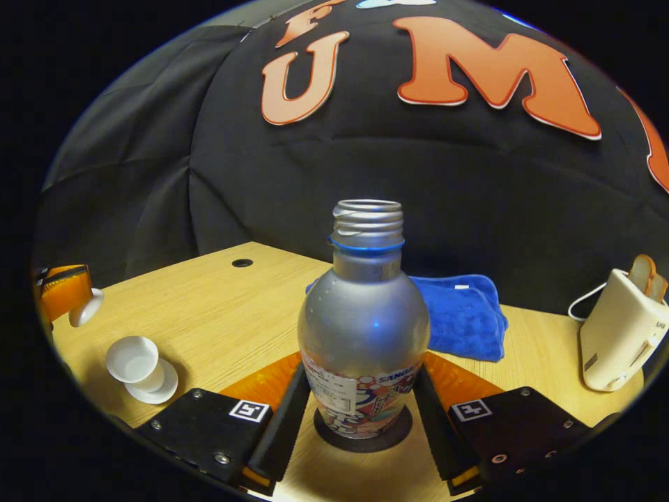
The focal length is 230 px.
depth reading for the blue towel at (465, 314) (centimetres) = 30
extra camera distance the spot at (247, 237) compared to the spot at (392, 196) (centimetres) = 30
shallower of the spot at (265, 192) and the spot at (191, 177) = spot at (265, 192)
lens-to-spot at (490, 338) distance (centimetres) = 24
the spot at (255, 164) or the spot at (172, 292) nearer camera = spot at (172, 292)
